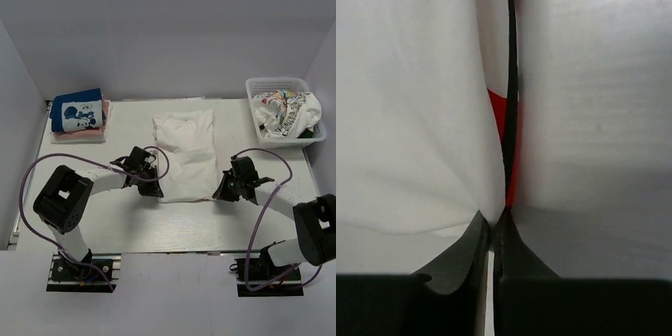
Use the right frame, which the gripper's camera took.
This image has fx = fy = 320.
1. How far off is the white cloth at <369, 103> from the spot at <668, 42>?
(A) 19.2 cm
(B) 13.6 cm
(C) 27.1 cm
(B)
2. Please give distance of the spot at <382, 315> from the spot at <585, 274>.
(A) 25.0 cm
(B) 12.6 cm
(B)
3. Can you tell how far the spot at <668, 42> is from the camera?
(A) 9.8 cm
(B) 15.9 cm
(A)
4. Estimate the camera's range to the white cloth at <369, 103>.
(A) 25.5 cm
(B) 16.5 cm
(B)
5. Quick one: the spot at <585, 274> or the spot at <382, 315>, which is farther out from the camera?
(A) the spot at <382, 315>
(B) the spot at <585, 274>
(B)
